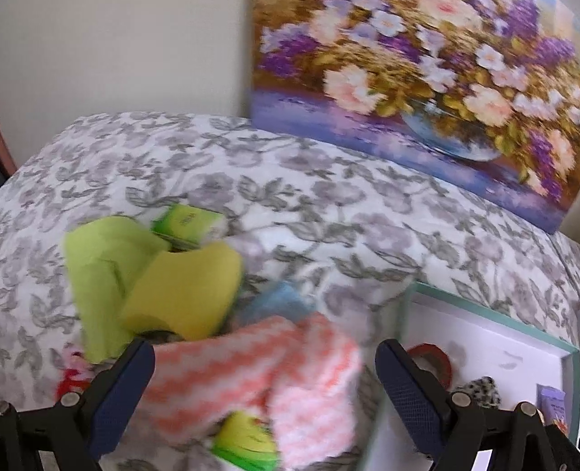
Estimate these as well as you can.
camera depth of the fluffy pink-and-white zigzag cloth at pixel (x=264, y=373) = 14 cm
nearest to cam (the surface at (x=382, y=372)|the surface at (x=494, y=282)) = the surface at (x=382, y=372)
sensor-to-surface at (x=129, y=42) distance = 40 cm
